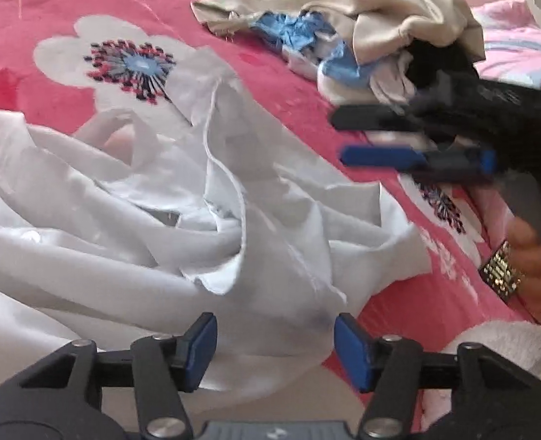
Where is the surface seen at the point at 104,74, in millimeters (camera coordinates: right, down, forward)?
(-161, -142, 312)

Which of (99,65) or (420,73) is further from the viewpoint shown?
(420,73)

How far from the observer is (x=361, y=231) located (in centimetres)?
29.4

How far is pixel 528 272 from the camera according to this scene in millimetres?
183

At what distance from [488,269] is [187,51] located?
559 millimetres

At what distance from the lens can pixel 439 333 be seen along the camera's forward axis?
13.37 inches

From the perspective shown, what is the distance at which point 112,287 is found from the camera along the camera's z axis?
0.149m

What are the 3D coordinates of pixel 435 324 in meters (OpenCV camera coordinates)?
(0.171, 0.107, 0.345)

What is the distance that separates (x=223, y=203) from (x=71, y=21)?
0.341 m

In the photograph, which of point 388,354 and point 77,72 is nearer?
point 388,354

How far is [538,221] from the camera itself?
176 millimetres

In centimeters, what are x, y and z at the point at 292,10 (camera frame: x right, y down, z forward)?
(4.1, -41.5, 64.5)

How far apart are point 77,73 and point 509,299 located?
670 mm

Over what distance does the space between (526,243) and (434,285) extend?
0.720ft

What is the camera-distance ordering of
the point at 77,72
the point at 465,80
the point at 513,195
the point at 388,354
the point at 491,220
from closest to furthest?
the point at 388,354 < the point at 465,80 < the point at 513,195 < the point at 77,72 < the point at 491,220

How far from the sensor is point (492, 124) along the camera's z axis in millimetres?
162

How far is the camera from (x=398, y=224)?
35.0cm

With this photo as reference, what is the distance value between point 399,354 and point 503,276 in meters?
0.552

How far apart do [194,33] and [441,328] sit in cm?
51.8

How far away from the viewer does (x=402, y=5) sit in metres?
0.507

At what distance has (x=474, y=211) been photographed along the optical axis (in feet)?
2.119

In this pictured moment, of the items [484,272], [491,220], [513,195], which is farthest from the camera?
[491,220]

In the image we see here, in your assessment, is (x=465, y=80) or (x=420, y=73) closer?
(x=465, y=80)
